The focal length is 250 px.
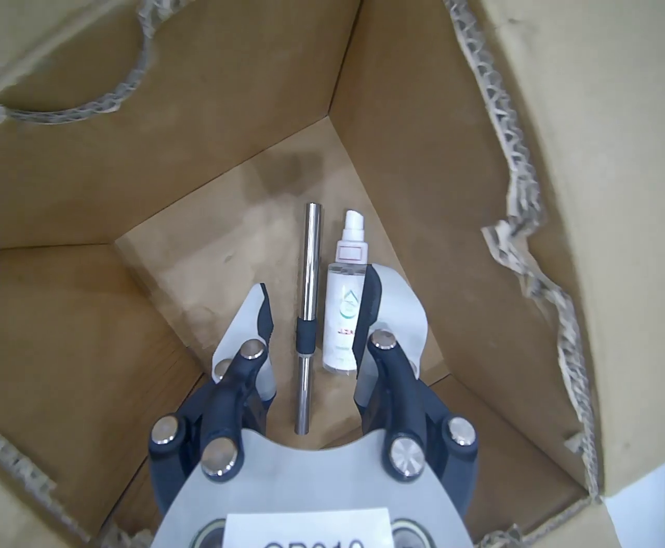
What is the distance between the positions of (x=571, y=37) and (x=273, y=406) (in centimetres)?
31.9

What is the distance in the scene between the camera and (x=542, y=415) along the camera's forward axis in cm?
14.6

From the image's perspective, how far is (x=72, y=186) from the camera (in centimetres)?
12.0

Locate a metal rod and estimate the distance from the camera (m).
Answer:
(310,249), 0.219 m

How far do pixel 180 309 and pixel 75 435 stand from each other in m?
0.122

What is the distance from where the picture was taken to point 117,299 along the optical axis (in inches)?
7.41

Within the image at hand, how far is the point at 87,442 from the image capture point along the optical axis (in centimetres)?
12.0

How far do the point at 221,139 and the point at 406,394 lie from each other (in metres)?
0.176

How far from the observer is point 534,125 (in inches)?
3.08

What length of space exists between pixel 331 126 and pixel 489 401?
279 mm

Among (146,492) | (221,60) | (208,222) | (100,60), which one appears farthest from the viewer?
(208,222)

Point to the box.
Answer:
(441, 181)

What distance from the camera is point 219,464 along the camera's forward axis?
57mm

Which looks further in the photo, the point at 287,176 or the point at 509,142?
the point at 287,176

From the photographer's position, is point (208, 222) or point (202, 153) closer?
point (202, 153)

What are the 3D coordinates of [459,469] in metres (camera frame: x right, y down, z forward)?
(0.037, 0.052, 0.065)

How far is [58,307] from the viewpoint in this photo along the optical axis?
142 mm

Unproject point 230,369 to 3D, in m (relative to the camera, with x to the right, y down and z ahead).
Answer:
(-0.029, 0.030, 0.080)

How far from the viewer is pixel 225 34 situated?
0.289 ft
